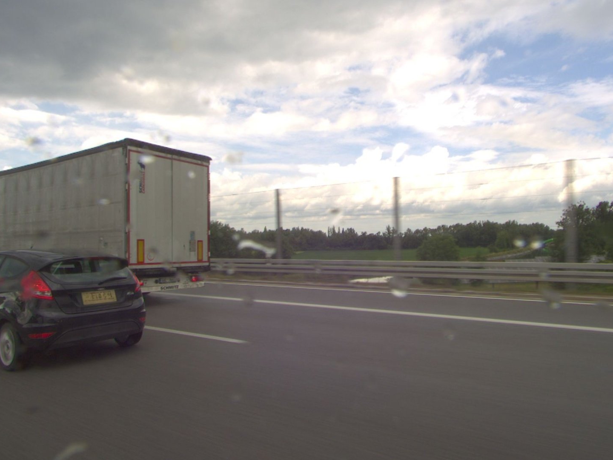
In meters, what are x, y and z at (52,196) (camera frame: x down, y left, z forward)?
(-0.92, 7.38, 12.79)

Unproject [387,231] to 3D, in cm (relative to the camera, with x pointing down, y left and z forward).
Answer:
(7, -324, 1639)

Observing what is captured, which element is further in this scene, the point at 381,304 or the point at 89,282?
the point at 381,304

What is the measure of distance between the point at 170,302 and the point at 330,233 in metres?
12.9

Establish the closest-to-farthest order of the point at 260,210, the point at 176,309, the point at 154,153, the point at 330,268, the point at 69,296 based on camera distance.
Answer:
the point at 69,296 → the point at 176,309 → the point at 154,153 → the point at 330,268 → the point at 260,210

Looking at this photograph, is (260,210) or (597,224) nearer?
(597,224)

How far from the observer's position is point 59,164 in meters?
12.5

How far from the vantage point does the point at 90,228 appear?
11325 mm

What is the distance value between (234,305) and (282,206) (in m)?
9.27

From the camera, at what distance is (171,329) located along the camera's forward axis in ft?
16.6

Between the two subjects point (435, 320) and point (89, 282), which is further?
point (435, 320)

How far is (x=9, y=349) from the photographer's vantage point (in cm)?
538

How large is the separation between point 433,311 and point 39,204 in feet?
38.7

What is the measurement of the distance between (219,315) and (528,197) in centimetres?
1044

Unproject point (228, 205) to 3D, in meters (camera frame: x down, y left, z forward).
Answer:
(-0.74, 2.50, 13.81)

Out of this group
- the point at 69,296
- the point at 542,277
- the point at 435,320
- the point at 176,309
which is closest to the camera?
the point at 69,296

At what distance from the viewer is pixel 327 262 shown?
656 inches

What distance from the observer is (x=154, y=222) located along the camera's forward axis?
32.2 ft

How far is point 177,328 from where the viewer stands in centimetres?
518

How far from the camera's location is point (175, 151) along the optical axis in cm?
1035

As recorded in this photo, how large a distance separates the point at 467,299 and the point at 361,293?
3.30 meters

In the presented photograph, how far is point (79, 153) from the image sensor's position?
11.7 m

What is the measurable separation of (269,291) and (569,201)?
10.2 metres
